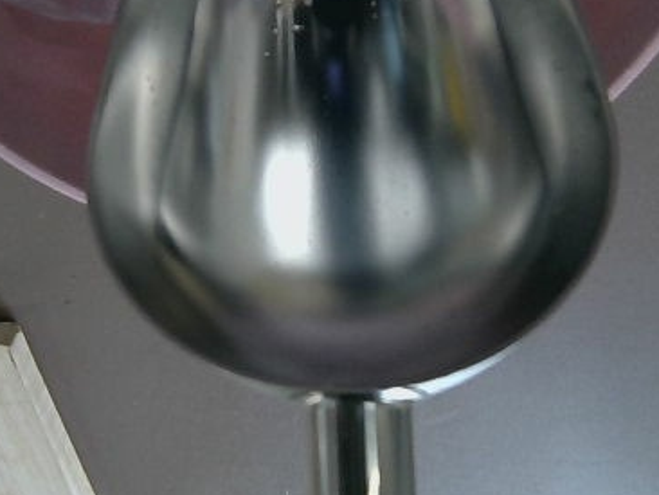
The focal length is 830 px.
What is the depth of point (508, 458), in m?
0.405
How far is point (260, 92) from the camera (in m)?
0.132
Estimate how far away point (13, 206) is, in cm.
31.6
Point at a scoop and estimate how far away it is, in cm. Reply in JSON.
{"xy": [350, 189], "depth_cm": 12.4}
